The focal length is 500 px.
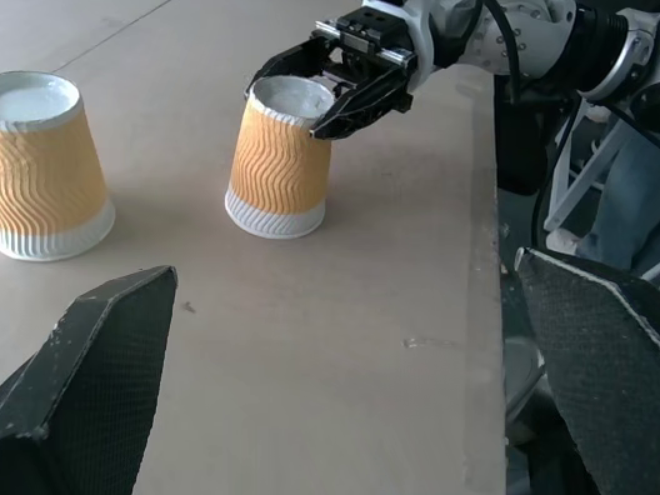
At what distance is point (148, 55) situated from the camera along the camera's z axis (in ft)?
1.502

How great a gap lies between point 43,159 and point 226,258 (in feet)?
0.363

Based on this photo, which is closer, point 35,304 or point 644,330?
point 644,330

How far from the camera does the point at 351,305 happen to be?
289 millimetres

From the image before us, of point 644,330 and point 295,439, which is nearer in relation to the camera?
point 644,330

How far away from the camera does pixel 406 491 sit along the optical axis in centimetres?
21.4

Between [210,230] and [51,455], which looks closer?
[51,455]

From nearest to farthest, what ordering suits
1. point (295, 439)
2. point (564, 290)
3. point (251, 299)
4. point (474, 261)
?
point (564, 290), point (295, 439), point (251, 299), point (474, 261)

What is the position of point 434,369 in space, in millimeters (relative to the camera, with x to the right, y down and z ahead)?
(55, 65, 268)

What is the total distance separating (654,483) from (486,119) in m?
0.478

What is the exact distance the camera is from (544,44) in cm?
34.1

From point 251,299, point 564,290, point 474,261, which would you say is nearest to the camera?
point 564,290

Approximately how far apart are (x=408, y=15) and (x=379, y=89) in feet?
0.197

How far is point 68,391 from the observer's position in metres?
0.059

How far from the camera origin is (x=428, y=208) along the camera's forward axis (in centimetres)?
37.6

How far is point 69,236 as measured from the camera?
0.872ft

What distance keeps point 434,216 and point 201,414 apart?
8.81 inches

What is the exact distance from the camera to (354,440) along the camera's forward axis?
0.227 m

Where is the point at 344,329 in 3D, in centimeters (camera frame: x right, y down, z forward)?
(0.8, 4.5, 27.5)

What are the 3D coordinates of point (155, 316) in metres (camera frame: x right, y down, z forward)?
(-0.031, 0.012, 0.086)

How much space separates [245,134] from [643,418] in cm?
25.4

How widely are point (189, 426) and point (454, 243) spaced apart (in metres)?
0.219

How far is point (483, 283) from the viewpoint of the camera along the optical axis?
328 mm
